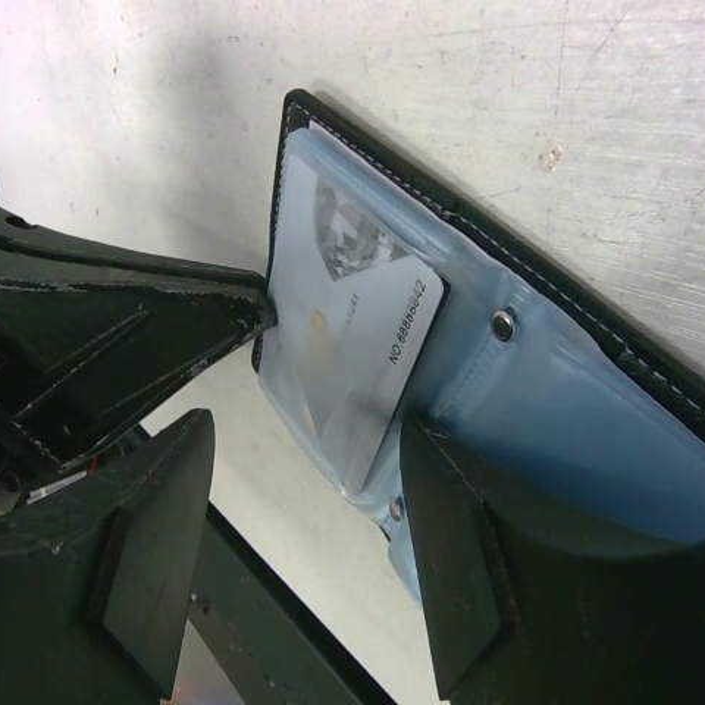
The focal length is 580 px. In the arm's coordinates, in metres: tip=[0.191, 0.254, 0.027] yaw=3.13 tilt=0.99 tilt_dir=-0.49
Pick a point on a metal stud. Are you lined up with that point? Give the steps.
Metal stud: at (503, 326)
Spot straight below the gripper: (352, 404)
Error right in the picture ≈ 0.040 m
Error up in the picture ≈ 0.037 m
Picture right, in the arm's axes = (cos(yaw), sin(yaw)) = (cos(3.13), sin(3.13)) = (-1.000, 0.012)
Picture up, in the arm's axes = (-sin(yaw), cos(yaw)) = (-0.012, -1.000)
Move = error right * picture right + error up * picture up = 0.040 * (-1.000, 0.012) + 0.037 * (-0.012, -1.000) = (-0.040, -0.037) m
Goal = tip + move = (0.191, 0.254) + (-0.040, -0.037) = (0.151, 0.217) m
Distance to move = sqrt((-0.040)^2 + (-0.037)^2) = 0.054 m
Lined up (within 0.02 m)? 0.054 >= 0.02, so no
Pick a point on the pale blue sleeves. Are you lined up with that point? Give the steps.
Pale blue sleeves: at (586, 426)
Spot straight below the gripper: (352, 404)
Error right in the picture ≈ 0.061 m
Error up in the picture ≈ 0.026 m, ignoring height (the point only appears below the landing spot because of the viewpoint)
Picture right, in the arm's axes = (cos(yaw), sin(yaw)) = (cos(3.13), sin(3.13)) = (-1.000, 0.012)
Picture up, in the arm's axes = (-sin(yaw), cos(yaw)) = (-0.012, -1.000)
Move = error right * picture right + error up * picture up = 0.061 * (-1.000, 0.012) + 0.026 * (-0.012, -1.000) = (-0.061, -0.025) m
Goal = tip + move = (0.191, 0.254) + (-0.061, -0.025) = (0.130, 0.229) m
Distance to move = sqrt((-0.061)^2 + (-0.025)^2) = 0.066 m
Lined up (within 0.02 m)? 0.066 >= 0.02, so no
